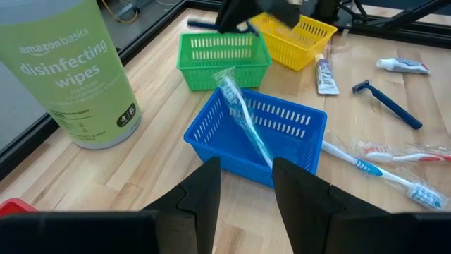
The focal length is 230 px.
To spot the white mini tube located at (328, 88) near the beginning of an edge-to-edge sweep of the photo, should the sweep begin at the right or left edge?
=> Right.
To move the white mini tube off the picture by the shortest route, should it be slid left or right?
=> Right.
